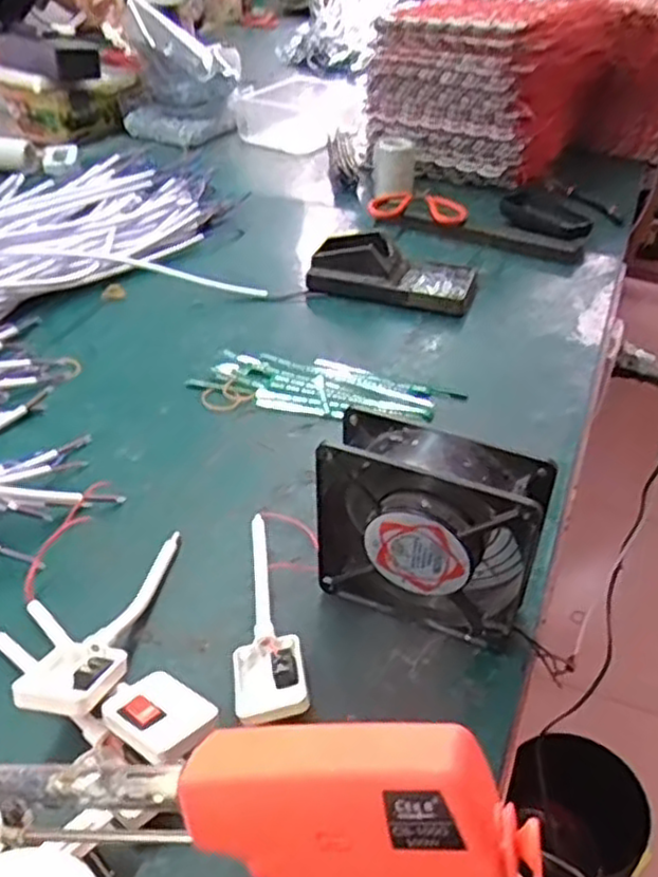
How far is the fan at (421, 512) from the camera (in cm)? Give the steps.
Endpoints: (315, 494), (535, 556)
Physical size ≈ 13.0 cm
Size in pixels = √((535 − 315)² + (556 − 494)²) = 229 px
Focal length ≈ 750 px
Distance = focal length × physical size / size in pixels = 750 × 13.0 / 229 = 42.6 cm
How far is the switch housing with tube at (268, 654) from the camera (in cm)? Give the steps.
Endpoints: (256, 513), (291, 718)
Physical size ≈ 12.3 cm
Size in pixels = √((291 − 256)² + (718 − 513)²) = 208 px
Distance = focal length × physical size / size in pixels = 750 × 12.3 / 208 = 44.4 cm
